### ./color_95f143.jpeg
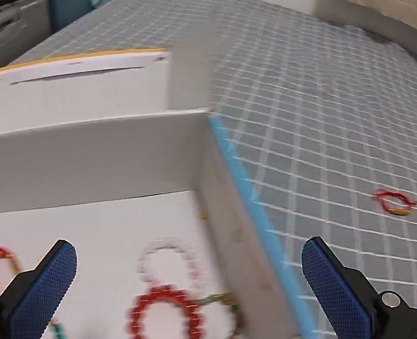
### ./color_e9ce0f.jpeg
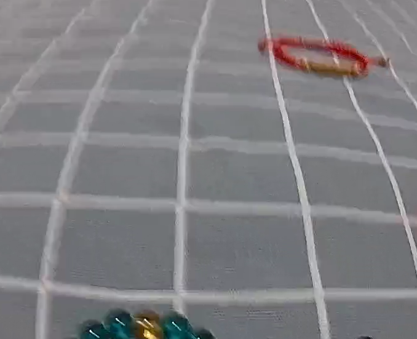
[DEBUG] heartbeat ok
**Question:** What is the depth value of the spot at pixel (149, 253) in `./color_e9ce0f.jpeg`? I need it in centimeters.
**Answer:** 13.3cm

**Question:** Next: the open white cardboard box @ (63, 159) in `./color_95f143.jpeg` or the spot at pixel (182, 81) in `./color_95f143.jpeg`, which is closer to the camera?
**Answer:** The open white cardboard box @ (63, 159) in `./color_95f143.jpeg`

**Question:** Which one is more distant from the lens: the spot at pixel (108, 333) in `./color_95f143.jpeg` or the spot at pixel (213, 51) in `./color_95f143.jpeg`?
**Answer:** The spot at pixel (213, 51) in `./color_95f143.jpeg`

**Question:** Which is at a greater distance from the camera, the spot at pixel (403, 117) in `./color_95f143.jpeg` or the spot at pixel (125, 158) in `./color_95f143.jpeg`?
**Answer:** The spot at pixel (403, 117) in `./color_95f143.jpeg`

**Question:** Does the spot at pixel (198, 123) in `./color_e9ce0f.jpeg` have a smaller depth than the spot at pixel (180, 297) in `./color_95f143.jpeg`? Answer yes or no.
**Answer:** Yes

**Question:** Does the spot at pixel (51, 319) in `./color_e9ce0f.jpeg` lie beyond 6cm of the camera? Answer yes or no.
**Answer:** Yes

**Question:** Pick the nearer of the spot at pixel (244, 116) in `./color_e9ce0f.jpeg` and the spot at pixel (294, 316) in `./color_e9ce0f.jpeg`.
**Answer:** The spot at pixel (294, 316) in `./color_e9ce0f.jpeg`

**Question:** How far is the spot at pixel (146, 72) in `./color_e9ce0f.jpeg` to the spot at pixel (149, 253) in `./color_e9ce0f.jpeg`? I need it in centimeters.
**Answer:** 12.4cm

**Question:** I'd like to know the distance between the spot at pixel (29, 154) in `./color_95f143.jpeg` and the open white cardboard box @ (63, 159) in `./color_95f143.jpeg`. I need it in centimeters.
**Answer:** 3.8cm

